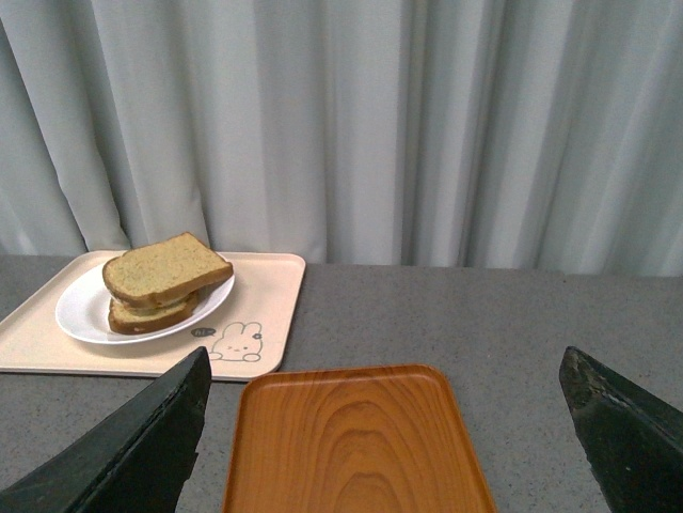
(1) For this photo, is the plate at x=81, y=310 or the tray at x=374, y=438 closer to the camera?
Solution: The tray
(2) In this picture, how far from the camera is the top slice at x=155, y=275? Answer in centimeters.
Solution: Approximately 52.7 centimeters
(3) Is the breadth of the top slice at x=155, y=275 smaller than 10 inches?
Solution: Yep
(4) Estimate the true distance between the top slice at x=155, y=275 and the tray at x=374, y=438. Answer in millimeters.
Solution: Approximately 328 millimeters
